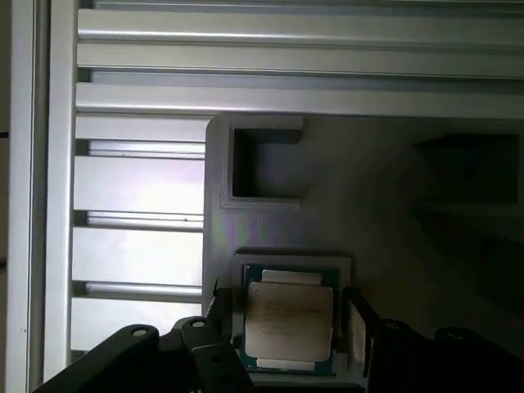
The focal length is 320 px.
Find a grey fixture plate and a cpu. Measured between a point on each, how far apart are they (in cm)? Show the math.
Grey fixture plate: pixel (386, 205), depth: about 16.8 cm
Cpu: pixel (288, 323), depth: about 16.1 cm
Gap in the image plane: about 7.8 cm
Depth gap = 16.8 - 16.1 = 0.7 cm
Distance = sqrt(gap in the image plane^2 + depth gap^2) = sqrt(7.8^2 + 0.7^2) = 7.8 cm
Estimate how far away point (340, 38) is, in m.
0.172
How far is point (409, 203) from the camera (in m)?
0.167
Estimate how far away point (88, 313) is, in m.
0.181
